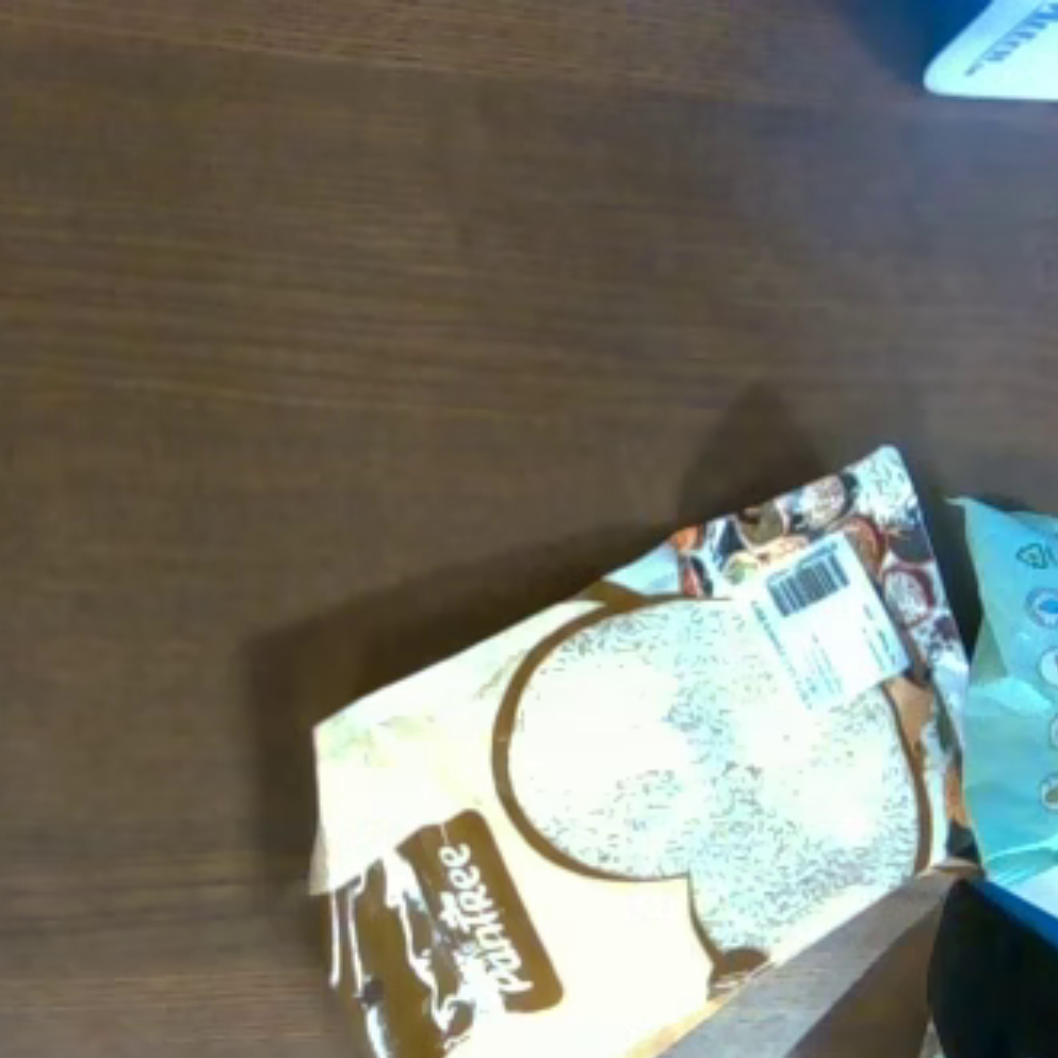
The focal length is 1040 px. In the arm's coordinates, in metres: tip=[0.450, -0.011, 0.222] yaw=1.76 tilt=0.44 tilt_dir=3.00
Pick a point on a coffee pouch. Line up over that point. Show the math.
Coffee pouch: at (644, 797)
Going straight down, the gripper lands at: (307, 657)
Error right in the image: about 0.104 m
Error up in the image: about -0.042 m
Image right, in the arm's axes = (cos(yaw), sin(yaw)) = (cos(1.76), sin(1.76)) = (-0.188, 0.982)
Image up, in the arm's axes = (-sin(yaw), cos(yaw)) = (-0.982, -0.188)
Move = error right * image right + error up * image up = 0.104 * (-0.188, 0.982) + (-0.042) * (-0.982, -0.188) = (0.022, 0.110) m
New position = tip + move = (0.450, -0.011) + (0.022, 0.110) = (0.472, 0.099) m
Length of the move = sqrt(0.022^2 + 0.110^2) = 0.112 m
Already lined up (within 0.02 m)? 0.112 >= 0.02, so no
